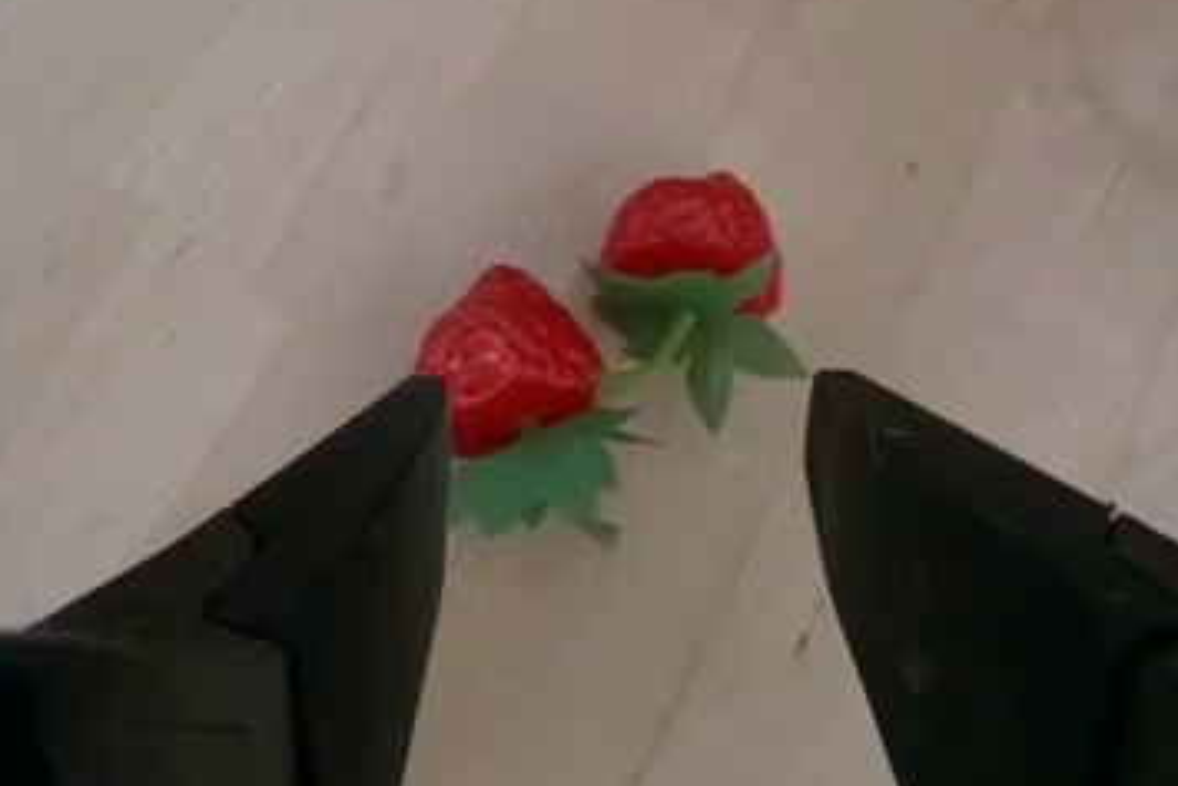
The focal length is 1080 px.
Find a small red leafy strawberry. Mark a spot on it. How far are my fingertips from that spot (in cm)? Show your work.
Where the fingertips would meet: at (603, 429), depth ~ 11.0 cm
Small red leafy strawberry: at (688, 260), depth ~ 17.9 cm
Ahead = object depth - fingertip depth = 17.9 - 11.0 = 6.9 cm
Right of the fingertips ~ 2.1 cm
Down from the fingertips ~ -1.6 cm
Total distance = sqrt(ahead**2 + right**2 + down**2) = sqrt(6.9**2 + 2.1**2 + (-1.6)**2) = 7.4 cm
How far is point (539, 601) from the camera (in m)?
0.186
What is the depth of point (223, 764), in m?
0.049
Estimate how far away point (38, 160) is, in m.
0.194
